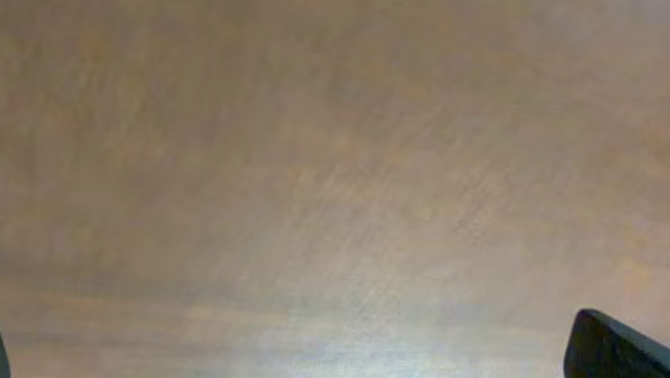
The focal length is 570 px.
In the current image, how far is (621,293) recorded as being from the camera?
0.35 metres

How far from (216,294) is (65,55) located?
119 millimetres

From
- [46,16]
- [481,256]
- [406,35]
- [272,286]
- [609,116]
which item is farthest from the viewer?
[609,116]

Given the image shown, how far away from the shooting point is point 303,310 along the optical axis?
0.27m

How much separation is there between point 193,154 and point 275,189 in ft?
0.13

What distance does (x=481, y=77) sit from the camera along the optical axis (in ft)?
0.99

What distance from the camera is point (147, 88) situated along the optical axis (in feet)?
0.76

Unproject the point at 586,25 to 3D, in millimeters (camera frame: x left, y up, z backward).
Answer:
(-145, 95, -332)

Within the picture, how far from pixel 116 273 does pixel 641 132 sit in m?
0.31

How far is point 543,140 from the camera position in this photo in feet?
1.05

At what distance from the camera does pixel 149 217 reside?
0.771ft

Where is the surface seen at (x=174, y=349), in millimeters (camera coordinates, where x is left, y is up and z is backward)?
(69, -68, -241)

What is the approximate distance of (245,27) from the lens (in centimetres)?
24.9

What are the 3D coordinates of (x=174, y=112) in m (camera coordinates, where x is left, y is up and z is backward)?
(0.069, 0.033, -0.237)

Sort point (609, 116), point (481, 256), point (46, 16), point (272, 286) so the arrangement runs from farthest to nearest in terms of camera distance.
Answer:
point (609, 116) → point (481, 256) → point (272, 286) → point (46, 16)

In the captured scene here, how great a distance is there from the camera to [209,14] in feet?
0.79

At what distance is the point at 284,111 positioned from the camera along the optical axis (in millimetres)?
258

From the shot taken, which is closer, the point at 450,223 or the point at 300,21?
the point at 300,21

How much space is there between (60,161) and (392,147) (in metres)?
0.15

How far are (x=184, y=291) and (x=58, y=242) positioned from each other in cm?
5.5

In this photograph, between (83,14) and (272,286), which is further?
(272,286)

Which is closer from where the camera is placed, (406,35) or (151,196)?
(151,196)

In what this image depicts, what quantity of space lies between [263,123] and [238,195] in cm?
3.4
